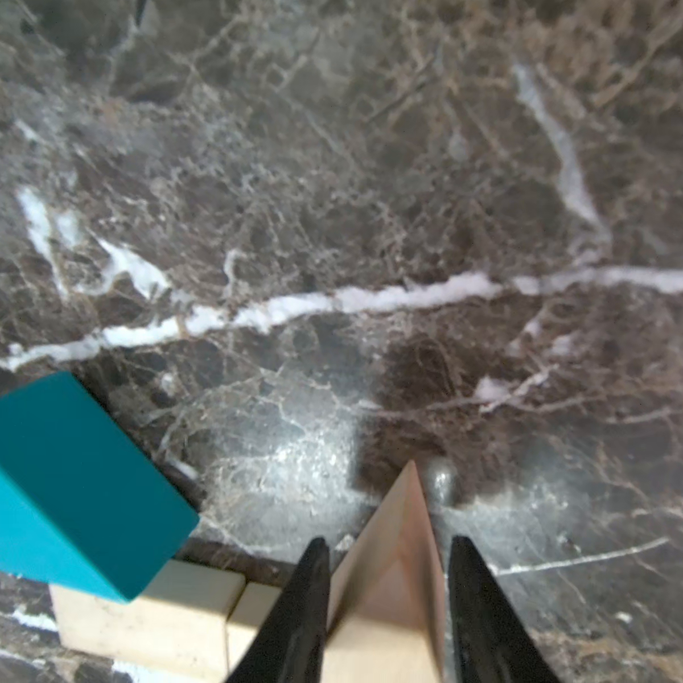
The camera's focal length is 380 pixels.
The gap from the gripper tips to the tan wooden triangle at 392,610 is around 1.4 centimetres.
